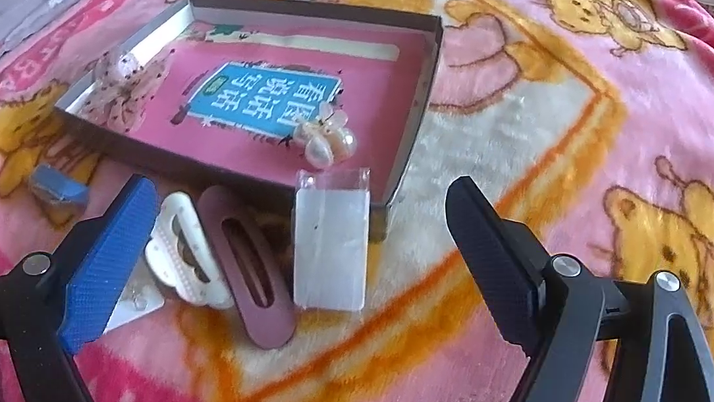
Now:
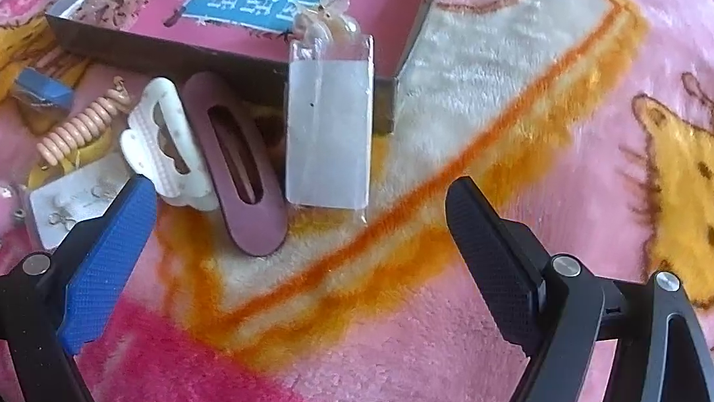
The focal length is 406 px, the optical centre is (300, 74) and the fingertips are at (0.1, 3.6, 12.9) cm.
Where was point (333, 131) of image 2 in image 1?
[335, 251]
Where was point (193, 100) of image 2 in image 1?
[208, 213]
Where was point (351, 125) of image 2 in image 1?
[350, 247]
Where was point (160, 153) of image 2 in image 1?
[181, 262]
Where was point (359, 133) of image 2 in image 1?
[357, 253]
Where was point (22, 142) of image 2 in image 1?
[41, 231]
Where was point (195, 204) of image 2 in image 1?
[214, 305]
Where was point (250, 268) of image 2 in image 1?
[264, 358]
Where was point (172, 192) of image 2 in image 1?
[194, 298]
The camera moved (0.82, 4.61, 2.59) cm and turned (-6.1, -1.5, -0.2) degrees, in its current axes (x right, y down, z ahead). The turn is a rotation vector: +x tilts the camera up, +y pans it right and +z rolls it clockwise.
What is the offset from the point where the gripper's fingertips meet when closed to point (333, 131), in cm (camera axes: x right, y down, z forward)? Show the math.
In image 1: (335, 251)
Lens distortion: too large to triangulate
Depth ≈ 18.5 cm
Right of the camera = (x - centre x) × depth / focal length = (333 - 300) × 18.5 / 406 = 1.5 cm
Down from the camera = (y - centre y) × depth / focal length = (131 - 74) × 18.5 / 406 = 2.6 cm
From the fingertips = (right, down, depth) - fingertips = (1.5, 2.6, 18.5) - (0.1, 3.6, 12.9) = (1.4, -1.0, 5.6) cm
Between the fingers? no
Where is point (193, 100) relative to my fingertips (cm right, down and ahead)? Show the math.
In image 1: (208, 213)
Lens distortion: too large to triangulate
Depth ≈ 21.8 cm
Right of the camera ≈ -5.9 cm
Down from the camera ≈ 1.4 cm
From the fingertips = (right, down, depth) - fingertips = (-5.9, 1.4, 21.8) - (0.1, 3.6, 12.9) = (-6.0, -2.2, 8.9) cm
Between the fingers? no
